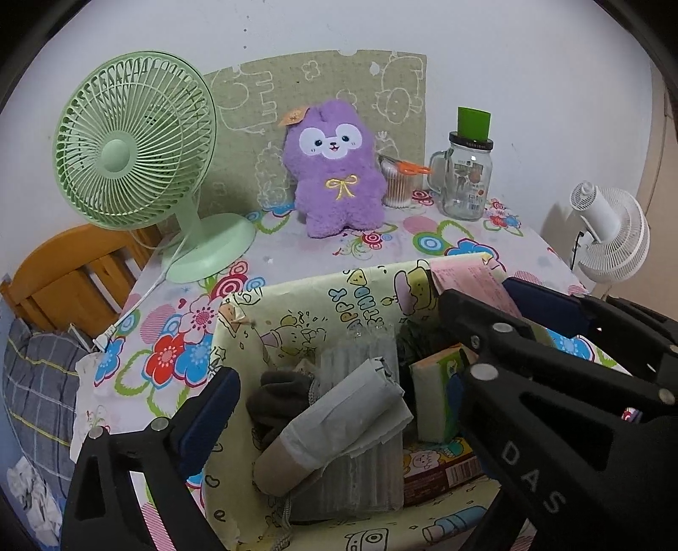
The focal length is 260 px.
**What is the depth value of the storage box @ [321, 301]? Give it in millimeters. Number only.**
170

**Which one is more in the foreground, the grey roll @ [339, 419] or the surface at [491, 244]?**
grey roll @ [339, 419]

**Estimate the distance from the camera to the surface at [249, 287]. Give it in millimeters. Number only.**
315

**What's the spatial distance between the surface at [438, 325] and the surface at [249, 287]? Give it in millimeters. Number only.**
227

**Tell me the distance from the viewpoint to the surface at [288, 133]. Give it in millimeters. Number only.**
340

